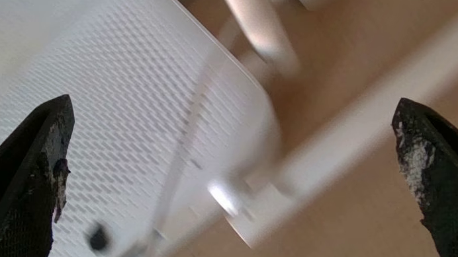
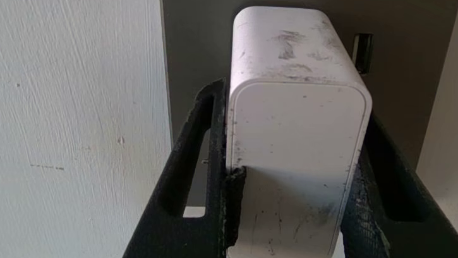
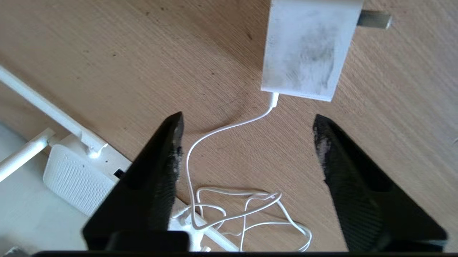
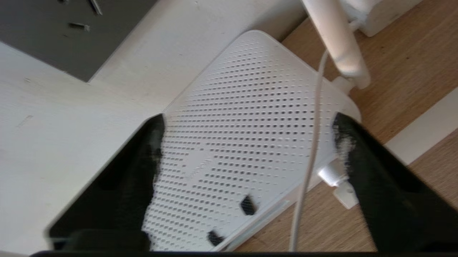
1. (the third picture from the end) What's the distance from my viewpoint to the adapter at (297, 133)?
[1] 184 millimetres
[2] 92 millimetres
2
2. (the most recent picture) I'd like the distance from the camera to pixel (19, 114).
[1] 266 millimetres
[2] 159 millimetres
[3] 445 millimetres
2
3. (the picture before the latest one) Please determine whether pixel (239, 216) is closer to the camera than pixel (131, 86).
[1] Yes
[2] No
2
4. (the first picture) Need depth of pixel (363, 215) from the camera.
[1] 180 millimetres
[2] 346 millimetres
1
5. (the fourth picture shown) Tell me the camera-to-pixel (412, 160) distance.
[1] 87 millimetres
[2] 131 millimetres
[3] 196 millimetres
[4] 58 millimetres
2
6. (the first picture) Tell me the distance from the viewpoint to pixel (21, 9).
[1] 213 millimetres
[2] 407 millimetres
1
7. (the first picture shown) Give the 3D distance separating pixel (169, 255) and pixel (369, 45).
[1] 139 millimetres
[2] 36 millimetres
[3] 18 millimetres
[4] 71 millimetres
1
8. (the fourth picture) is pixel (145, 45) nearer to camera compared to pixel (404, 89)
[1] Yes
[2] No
2
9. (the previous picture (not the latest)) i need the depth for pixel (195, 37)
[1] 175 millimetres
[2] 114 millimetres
1
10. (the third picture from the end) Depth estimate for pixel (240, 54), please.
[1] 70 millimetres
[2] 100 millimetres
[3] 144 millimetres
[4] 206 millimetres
2
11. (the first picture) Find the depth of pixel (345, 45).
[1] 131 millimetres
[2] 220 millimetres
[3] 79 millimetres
2
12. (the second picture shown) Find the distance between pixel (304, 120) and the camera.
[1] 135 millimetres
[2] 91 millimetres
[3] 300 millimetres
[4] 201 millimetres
2
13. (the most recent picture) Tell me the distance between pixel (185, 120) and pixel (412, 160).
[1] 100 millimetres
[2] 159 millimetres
2
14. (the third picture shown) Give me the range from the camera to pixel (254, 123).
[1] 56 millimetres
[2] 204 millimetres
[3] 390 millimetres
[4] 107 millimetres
2
